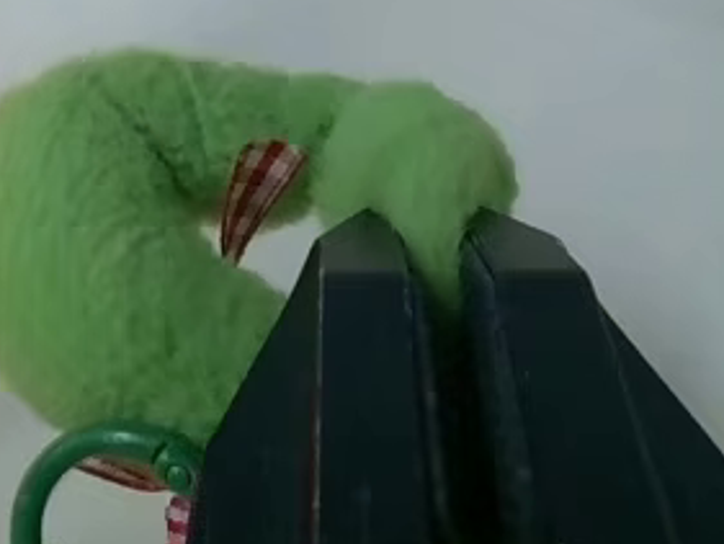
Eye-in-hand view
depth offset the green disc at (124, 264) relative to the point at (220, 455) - 2.7 cm.
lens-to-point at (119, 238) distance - 9.4 cm.
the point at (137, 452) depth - 8.8 cm.
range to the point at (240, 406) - 6.9 cm.
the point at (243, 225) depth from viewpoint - 10.7 cm.
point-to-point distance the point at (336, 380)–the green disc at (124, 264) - 3.3 cm.
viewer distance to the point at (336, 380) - 6.9 cm.
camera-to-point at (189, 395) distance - 9.0 cm.
